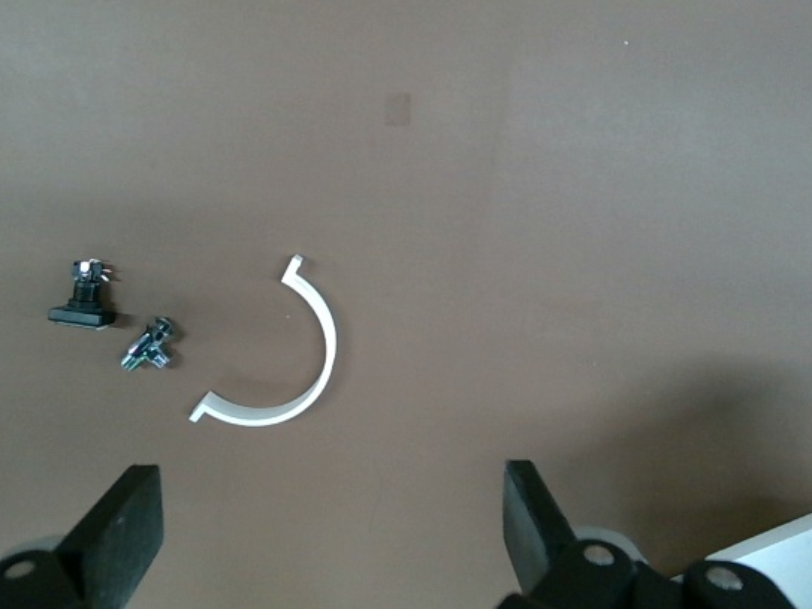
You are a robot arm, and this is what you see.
How far to the left or right of where the gripper is pointing is the white curved strip?
[A] left: 14.9 cm
[B] right: 14.9 cm
Answer: A
